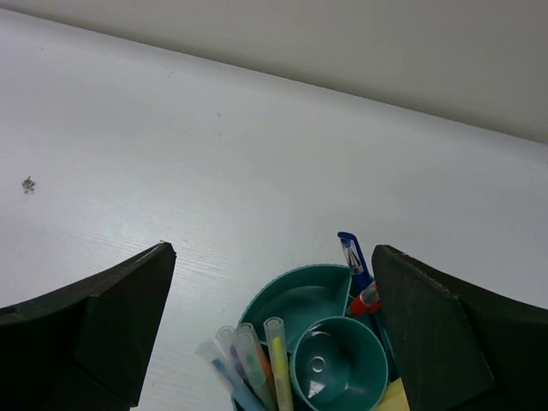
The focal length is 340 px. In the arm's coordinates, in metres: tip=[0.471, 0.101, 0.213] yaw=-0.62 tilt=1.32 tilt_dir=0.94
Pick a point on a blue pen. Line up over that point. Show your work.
Blue pen: at (362, 278)
Going straight down, the gripper lands at: (263, 305)
Error right in the image: about 0.075 m
Error up in the image: about 0.018 m
Image right, in the arm's axes = (cos(yaw), sin(yaw)) = (cos(-0.62), sin(-0.62)) = (0.814, -0.581)
Image up, in the arm's axes = (-sin(yaw), cos(yaw)) = (0.581, 0.814)
Move = error right * image right + error up * image up = 0.075 * (0.814, -0.581) + 0.018 * (0.581, 0.814) = (0.072, -0.029) m
New position = tip + move = (0.471, 0.101) + (0.072, -0.029) = (0.543, 0.072) m
Length of the move = sqrt(0.072^2 + (-0.029)^2) = 0.078 m
Already lined up (within 0.02 m)? 0.078 >= 0.02, so no
